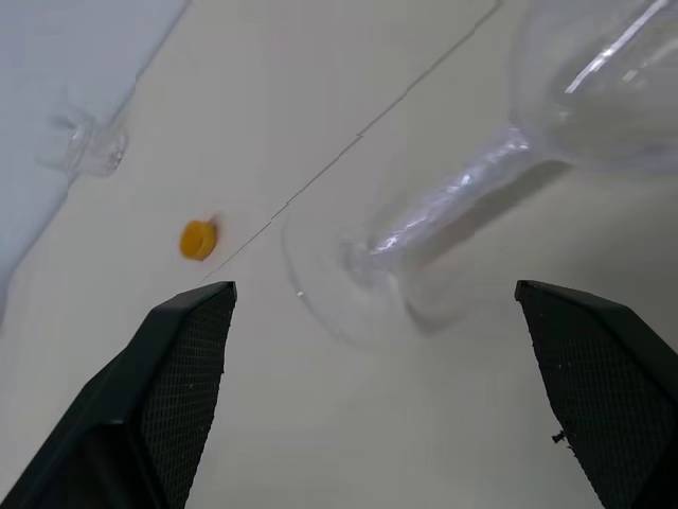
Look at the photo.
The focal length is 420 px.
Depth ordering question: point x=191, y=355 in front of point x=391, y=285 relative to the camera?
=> yes
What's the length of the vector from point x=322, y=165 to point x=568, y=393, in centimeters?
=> 19.8 cm
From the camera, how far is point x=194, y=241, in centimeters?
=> 32.2 cm
